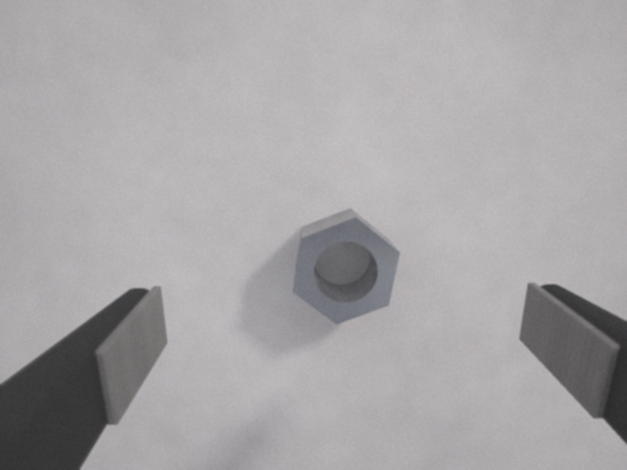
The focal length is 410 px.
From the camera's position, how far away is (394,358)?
0.191m

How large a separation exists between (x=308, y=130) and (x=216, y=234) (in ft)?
0.192

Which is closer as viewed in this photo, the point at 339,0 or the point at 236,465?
the point at 339,0

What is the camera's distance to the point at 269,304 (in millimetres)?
183

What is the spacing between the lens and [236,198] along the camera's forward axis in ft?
0.563

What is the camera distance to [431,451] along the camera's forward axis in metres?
0.203

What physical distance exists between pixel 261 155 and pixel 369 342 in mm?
97

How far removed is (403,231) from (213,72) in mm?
101

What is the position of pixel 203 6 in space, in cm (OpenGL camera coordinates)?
(-4.2, 8.6, -15.4)

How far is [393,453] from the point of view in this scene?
203mm

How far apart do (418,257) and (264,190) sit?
7.3cm

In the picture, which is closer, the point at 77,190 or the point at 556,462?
the point at 77,190

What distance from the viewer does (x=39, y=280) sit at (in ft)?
0.586

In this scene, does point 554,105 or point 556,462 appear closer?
point 554,105

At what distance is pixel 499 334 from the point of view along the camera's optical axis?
18.9 centimetres

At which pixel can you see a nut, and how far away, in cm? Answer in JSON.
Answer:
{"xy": [353, 293], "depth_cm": 16.9}

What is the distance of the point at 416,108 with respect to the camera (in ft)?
0.539

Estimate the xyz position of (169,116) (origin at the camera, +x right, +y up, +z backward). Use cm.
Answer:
(-5.7, 4.8, -16.3)
